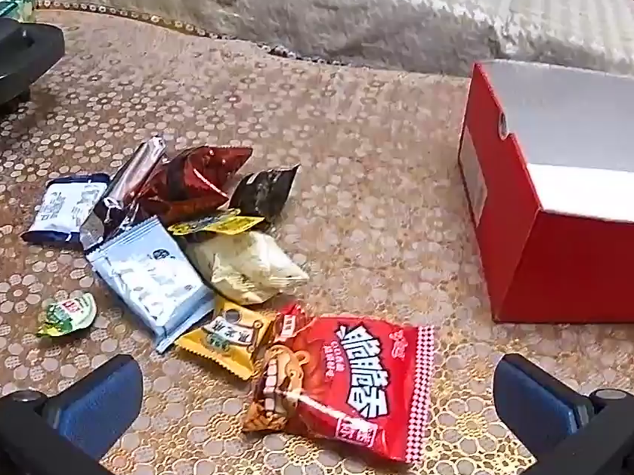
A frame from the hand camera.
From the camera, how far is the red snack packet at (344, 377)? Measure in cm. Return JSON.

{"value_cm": 32.5}

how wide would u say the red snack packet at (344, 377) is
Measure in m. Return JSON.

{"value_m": 0.104}

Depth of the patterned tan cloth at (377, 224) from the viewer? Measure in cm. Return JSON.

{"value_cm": 47.5}

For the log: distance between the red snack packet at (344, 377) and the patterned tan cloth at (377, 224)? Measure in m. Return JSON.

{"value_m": 0.178}

